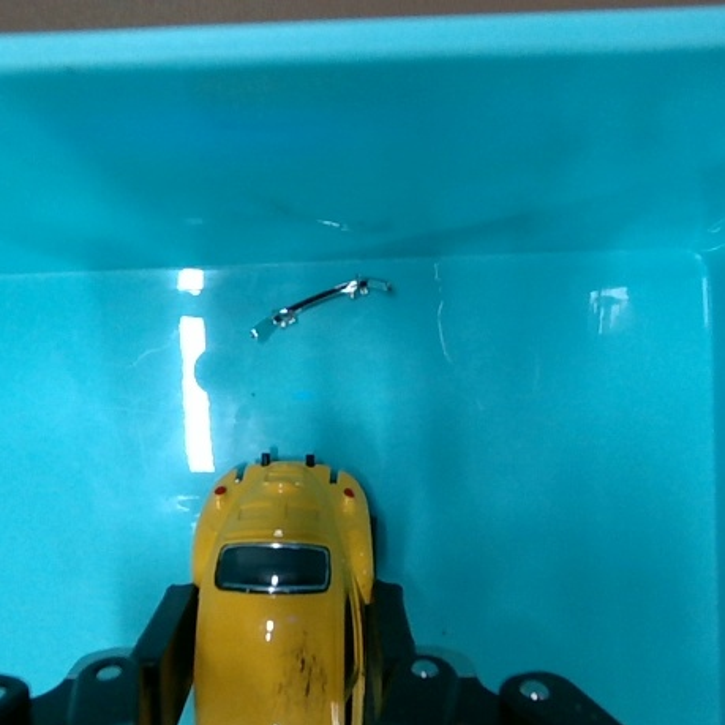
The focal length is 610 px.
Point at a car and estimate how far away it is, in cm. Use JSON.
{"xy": [283, 583], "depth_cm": 13.5}
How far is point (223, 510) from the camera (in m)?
0.151
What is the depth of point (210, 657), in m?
0.134
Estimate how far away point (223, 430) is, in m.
0.180
